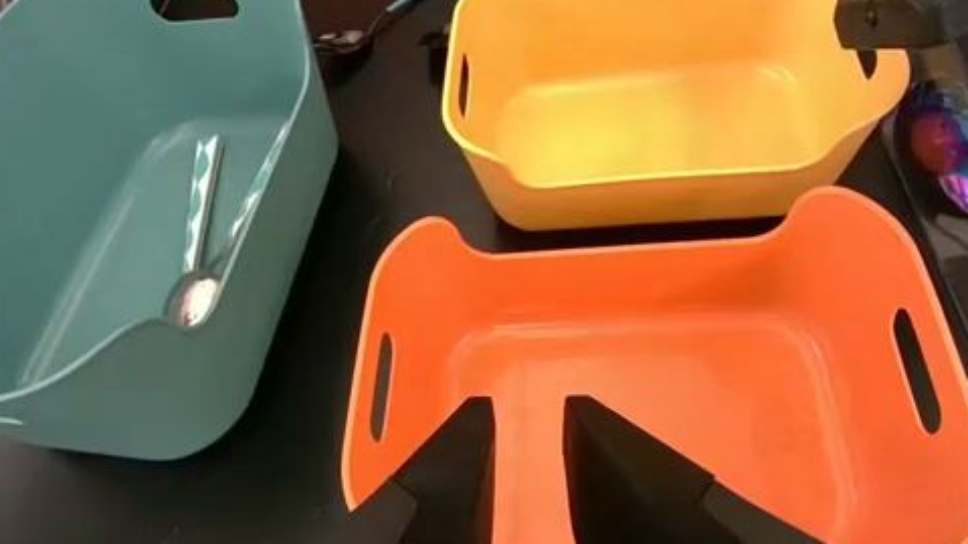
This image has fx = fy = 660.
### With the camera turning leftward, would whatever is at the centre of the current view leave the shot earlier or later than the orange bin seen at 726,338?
later

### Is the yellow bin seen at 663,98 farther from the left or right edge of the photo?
left

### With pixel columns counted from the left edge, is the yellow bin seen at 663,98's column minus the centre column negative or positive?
positive

